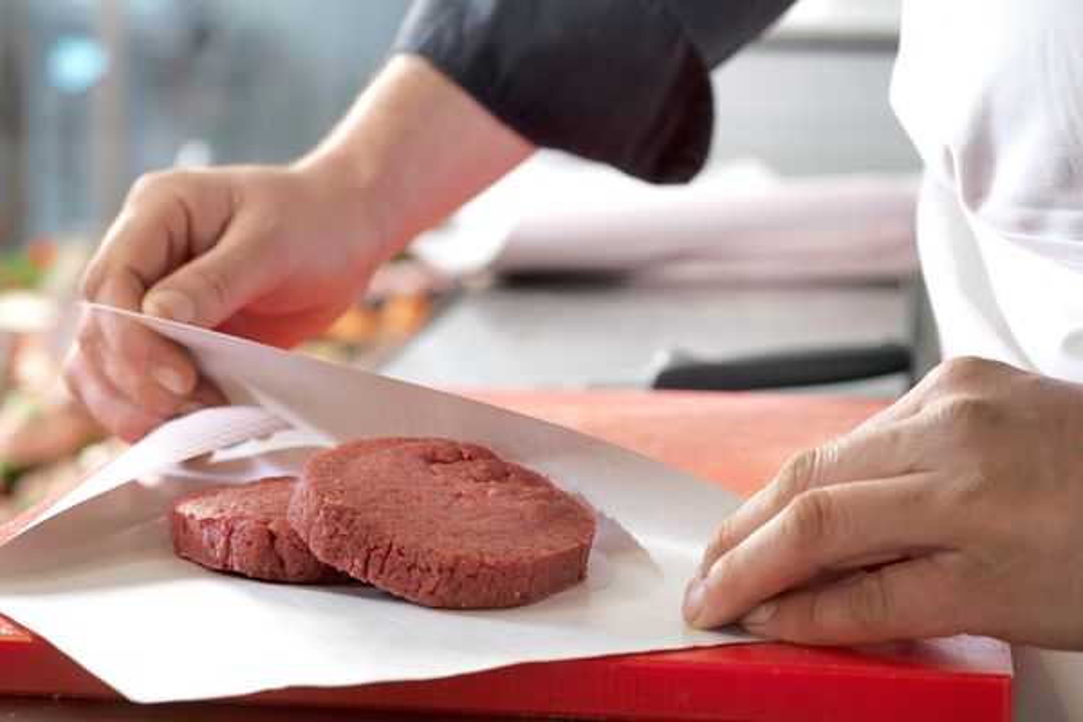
the raw ground beef patty at [441, 522] distance to camera:
0.849m.
the raw ground beef patty at [441, 522] real-world length:
0.102m.
